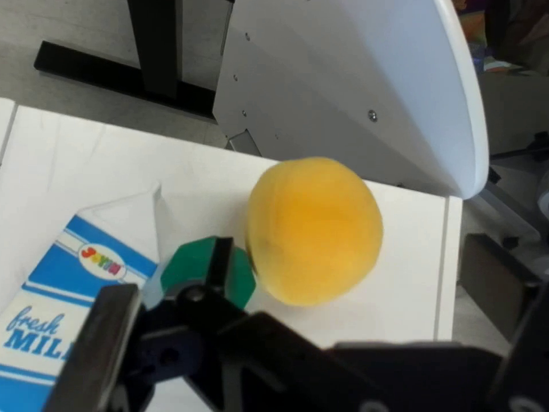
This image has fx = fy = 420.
distance from the cabinet at (x=407, y=257) to the orange ball at (x=314, y=229)? Roughly is fine. Don't use digits.
one hundred ten millimetres
distance from pixel (x=127, y=58) to pixel (x=163, y=169)? Roughly is fine. Don't use digits.
nine hundred thirty-nine millimetres
distance from pixel (x=424, y=182) to pixel (x=313, y=324)? Roughly is fine. Don't use digits.
one hundred thirty millimetres
distance from pixel (x=447, y=392) to pixel (x=508, y=144)? Roughly is fine. Don't use digits.
one thousand four hundred sixty-nine millimetres
